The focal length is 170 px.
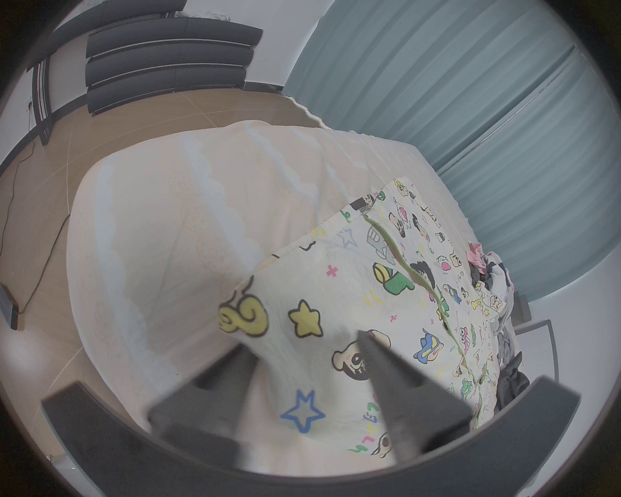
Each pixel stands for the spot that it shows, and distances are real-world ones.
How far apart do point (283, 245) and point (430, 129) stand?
59.19 inches

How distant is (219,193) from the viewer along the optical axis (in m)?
0.11

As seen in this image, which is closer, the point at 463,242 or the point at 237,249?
the point at 237,249

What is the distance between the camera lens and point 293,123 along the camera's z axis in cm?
116.8

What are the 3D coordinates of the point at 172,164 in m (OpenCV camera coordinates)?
(-0.109, -0.067, 0.101)

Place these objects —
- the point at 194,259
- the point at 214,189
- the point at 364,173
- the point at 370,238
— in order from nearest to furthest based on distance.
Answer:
the point at 194,259 → the point at 214,189 → the point at 370,238 → the point at 364,173

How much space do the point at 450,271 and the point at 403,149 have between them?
64.6 centimetres

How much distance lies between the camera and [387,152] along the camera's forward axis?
42.7 centimetres

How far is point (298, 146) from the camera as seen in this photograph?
194 millimetres

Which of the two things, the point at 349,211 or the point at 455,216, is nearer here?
the point at 349,211

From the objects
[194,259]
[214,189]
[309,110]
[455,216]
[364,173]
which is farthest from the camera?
[309,110]

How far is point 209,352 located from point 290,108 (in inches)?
74.65

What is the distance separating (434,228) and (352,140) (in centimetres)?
26.8

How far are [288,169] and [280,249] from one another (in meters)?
0.09

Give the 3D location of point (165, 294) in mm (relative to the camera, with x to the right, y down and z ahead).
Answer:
(-76, 24, 69)

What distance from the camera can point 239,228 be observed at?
4.24 inches

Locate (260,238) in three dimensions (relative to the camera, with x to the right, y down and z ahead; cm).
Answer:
(-3.4, -0.7, 11.2)

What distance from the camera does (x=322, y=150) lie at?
0.715 feet

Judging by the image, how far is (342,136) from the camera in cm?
30.3

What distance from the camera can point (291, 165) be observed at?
166 mm

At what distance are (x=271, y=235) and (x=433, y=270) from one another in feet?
0.87

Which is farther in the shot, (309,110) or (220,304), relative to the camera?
(309,110)

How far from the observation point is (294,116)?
1253mm
